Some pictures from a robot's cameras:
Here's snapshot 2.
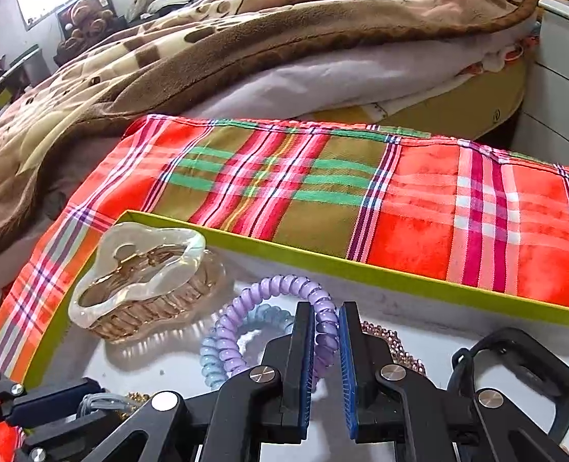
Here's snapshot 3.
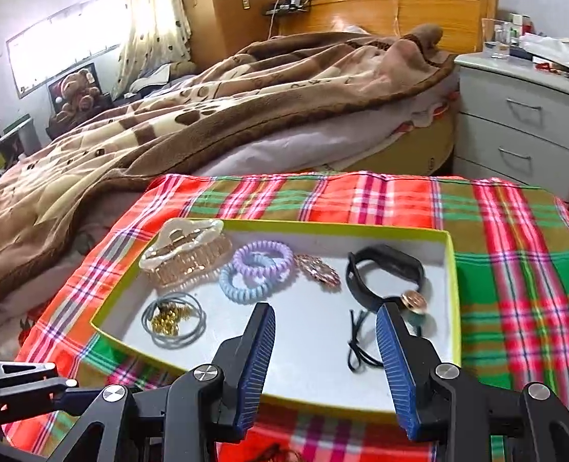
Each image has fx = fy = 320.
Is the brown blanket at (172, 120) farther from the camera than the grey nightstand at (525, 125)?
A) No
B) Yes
B)
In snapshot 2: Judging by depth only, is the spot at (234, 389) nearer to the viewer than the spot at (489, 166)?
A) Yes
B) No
A)
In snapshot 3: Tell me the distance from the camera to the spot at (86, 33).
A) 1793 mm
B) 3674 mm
A)
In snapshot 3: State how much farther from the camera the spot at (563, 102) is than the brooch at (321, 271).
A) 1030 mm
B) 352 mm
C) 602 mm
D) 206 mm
D)
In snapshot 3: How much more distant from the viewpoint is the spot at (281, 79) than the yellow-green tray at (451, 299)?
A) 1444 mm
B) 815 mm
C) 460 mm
B)
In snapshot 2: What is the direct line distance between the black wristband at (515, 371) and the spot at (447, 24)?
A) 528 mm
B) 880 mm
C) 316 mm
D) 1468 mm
A)
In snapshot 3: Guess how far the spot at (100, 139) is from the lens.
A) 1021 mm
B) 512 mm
A)
